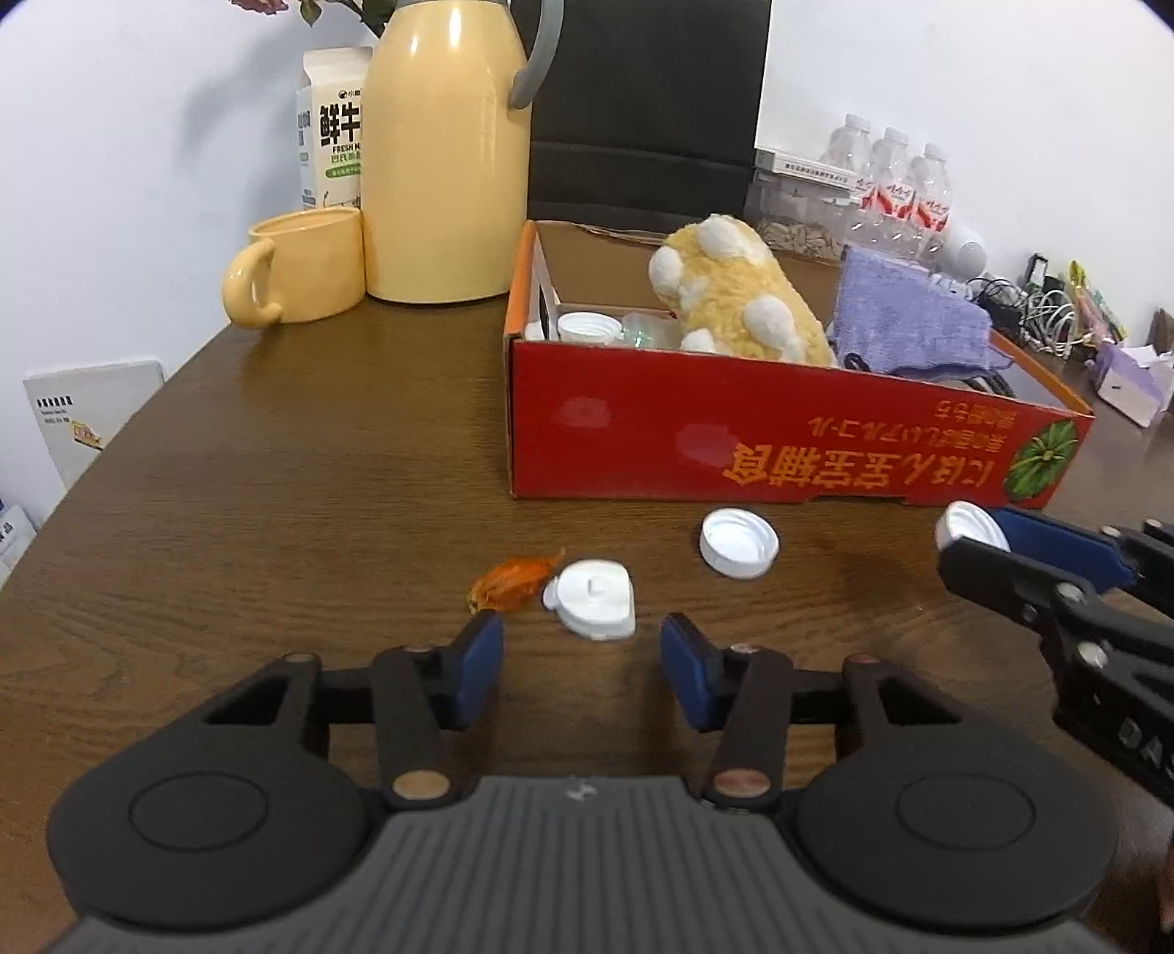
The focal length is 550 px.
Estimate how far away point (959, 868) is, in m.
0.04
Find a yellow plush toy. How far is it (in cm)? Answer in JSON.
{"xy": [734, 294], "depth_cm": 20.2}
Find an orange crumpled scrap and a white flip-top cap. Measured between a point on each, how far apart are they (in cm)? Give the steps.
Orange crumpled scrap: pixel (511, 584), depth ≈ 17.8 cm
White flip-top cap: pixel (591, 599), depth ≈ 17.6 cm
Difference in the image plane ≈ 2.7 cm
Depth difference = 17.8 - 17.6 = 0.2 cm
Straight-line distance = sqrt(difference in the image plane^2 + depth difference^2) = sqrt(2.7^2 + 0.2^2) = 2.7 cm
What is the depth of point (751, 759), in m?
0.06
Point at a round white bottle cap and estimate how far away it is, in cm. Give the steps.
Pixel: (738, 544)
Opposite edges: (700, 531), (776, 557)
Apparent size = sqrt((776 - 700)^2 + (557 - 531)^2) = 80 px
Physical size ≈ 3.1 cm
Distance = focal length * physical size / apparent size = 550 * 3.1 / 80 = 21.3 cm
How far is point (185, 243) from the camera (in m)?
0.56
